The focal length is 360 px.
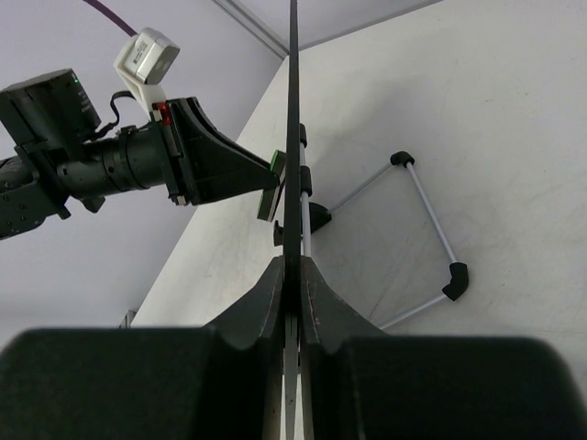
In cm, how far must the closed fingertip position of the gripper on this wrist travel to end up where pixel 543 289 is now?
15.1

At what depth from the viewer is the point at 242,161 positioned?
343 millimetres

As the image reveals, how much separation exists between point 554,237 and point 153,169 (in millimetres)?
319

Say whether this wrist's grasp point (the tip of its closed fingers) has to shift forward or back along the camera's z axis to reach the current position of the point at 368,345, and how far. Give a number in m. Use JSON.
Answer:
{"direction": "back", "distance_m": 0.117}

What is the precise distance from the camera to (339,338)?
0.229ft

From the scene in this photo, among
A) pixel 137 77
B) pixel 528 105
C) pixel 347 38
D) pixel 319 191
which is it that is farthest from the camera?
pixel 347 38

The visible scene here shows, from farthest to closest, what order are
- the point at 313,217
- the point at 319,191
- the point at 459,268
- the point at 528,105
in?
the point at 319,191
the point at 313,217
the point at 528,105
the point at 459,268

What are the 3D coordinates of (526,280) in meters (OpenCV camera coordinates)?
(0.136, 0.032, 0.208)

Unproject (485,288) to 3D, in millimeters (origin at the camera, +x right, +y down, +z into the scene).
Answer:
(121, 40, 224)

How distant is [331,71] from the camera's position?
0.563m

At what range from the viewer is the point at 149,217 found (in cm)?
81.8

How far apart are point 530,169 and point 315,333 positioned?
0.761 ft

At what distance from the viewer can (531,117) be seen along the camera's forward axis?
25.4 centimetres

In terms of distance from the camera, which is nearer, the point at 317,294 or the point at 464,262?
the point at 317,294

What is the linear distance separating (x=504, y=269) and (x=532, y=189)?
56mm

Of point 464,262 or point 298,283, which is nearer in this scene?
point 298,283

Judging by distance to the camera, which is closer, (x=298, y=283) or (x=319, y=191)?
(x=298, y=283)

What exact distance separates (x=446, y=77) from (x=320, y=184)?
174 mm

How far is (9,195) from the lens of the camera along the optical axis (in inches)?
12.73

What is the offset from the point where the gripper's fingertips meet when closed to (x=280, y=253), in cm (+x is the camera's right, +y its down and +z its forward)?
(-1.6, 1.7, 28.7)

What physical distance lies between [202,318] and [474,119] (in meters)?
0.435

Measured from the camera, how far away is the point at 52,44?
0.657m

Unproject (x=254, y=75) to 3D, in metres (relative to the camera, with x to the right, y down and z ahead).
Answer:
(-0.093, -0.347, 0.827)

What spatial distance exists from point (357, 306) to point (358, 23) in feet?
1.605

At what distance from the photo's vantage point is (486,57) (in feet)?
1.035

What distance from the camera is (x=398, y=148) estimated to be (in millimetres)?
352

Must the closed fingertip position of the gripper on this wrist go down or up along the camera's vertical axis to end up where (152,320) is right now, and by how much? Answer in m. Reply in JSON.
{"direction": "down", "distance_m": 0.170}
